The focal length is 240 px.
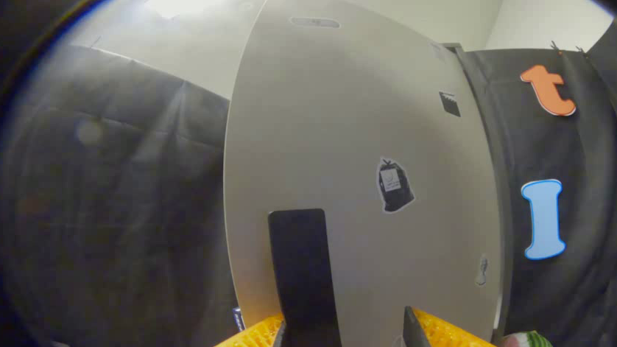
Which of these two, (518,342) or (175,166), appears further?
(175,166)

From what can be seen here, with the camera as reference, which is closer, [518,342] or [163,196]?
[518,342]

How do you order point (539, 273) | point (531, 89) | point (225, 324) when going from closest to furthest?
point (539, 273)
point (531, 89)
point (225, 324)

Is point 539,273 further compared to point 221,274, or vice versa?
point 221,274

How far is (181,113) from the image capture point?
845 millimetres

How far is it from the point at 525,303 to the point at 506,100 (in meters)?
0.882

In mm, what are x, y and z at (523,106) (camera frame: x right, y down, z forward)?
(735, -338, 589)

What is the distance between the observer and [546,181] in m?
0.506

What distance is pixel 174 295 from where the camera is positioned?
2.146 ft

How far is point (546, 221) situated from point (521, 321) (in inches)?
17.93

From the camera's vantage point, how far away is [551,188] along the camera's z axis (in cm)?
48.8

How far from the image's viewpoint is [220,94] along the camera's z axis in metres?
1.065

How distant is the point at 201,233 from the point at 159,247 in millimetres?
194

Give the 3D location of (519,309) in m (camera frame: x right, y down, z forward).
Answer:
(0.731, 0.528, 0.470)

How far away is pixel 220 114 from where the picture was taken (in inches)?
40.65

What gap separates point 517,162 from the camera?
595 mm

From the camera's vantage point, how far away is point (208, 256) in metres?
0.828

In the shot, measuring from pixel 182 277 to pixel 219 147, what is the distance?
0.605m

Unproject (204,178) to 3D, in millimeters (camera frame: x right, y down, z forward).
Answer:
(-417, 6, 904)

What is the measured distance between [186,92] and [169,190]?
46.0cm

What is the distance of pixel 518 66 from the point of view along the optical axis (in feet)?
1.966

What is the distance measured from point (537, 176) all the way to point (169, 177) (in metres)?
1.265

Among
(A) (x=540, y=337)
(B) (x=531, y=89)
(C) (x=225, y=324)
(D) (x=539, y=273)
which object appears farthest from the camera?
(C) (x=225, y=324)
